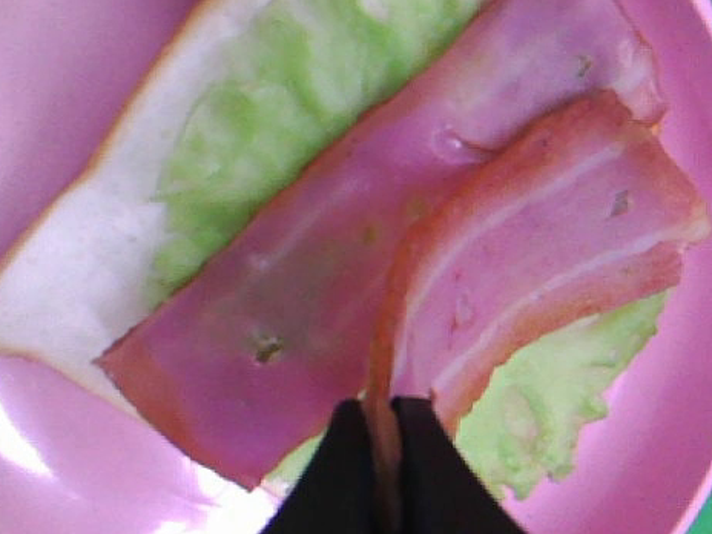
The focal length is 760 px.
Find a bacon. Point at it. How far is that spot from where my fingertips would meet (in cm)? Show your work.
Where the fingertips would meet: at (378, 454), depth ~ 12.1 cm
Bacon: at (240, 365), depth ~ 14.5 cm
Ahead = object depth - fingertip depth = 14.5 - 12.1 = 2.4 cm
Right of the fingertips ~ -2.7 cm
Down from the fingertips ~ -1.0 cm
Distance = sqrt(ahead**2 + right**2 + down**2) = sqrt(2.4**2 + (-2.7)**2 + (-1.0)**2) = 3.7 cm
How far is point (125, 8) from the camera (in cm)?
15.6
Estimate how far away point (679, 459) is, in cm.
18.3
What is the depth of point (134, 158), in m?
0.14
